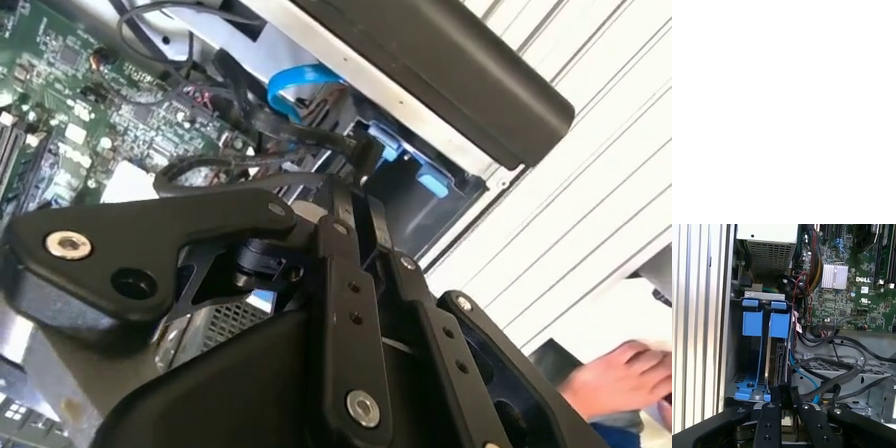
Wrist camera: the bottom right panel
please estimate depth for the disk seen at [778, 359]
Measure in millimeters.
213 mm
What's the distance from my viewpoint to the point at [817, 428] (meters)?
0.087 m
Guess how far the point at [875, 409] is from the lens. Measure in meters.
0.257 m
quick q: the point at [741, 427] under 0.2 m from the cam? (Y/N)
Y
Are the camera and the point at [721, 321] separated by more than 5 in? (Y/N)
Y
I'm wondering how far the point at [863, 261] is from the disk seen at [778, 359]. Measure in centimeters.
25.6 cm
